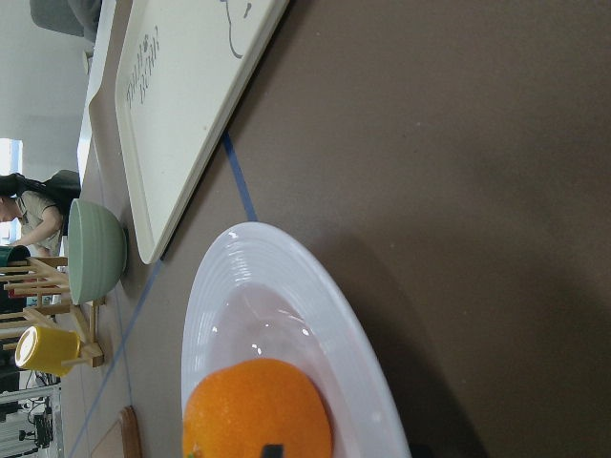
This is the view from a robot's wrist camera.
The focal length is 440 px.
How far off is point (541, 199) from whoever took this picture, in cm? It's roughly 13.1 cm from the lens.
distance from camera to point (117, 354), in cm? Close to 61.1 cm.
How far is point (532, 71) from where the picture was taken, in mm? Its depth is about 133 mm.
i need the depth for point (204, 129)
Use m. It's roughly 0.340 m from the lens.
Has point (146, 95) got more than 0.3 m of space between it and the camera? Yes
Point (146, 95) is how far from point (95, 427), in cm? Roughly 60.1 cm in a straight line.
